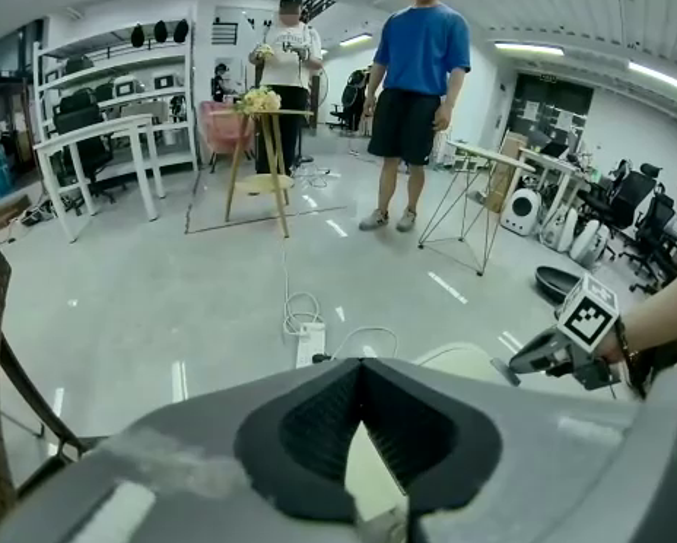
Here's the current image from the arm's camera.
Would you say the surface at (396, 292) or the surface at (237, 330) is farther from the camera?
(A) the surface at (237, 330) (B) the surface at (396, 292)
Answer:
(B)
How big is the depth gap between the surface at (353, 178) and the surface at (419, 248)?
(A) 105 cm (B) 54 cm (C) 393 cm (D) 204 cm
Answer:
(A)
Verify: the surface at (280, 333) has smaller depth from the camera than the surface at (285, 130).
(A) Yes (B) No
Answer:
(A)
Give an estimate of the distance between the surface at (419, 248) and the surface at (353, 178).
(A) 99 cm (B) 211 cm (C) 68 cm (D) 145 cm
Answer:
(D)
How far is the surface at (293, 248) from me, looking through this camera?
(A) 124 cm (B) 77 cm
Answer:
(A)
If you stretched a string from the surface at (396, 292) straight to the surface at (280, 333), how long would it be?
(A) 55 cm (B) 34 cm
Answer:
(A)
Report the point-to-point distance between the surface at (285, 130) and the surface at (293, 248).
(A) 179 cm (B) 122 cm
Answer:
(B)
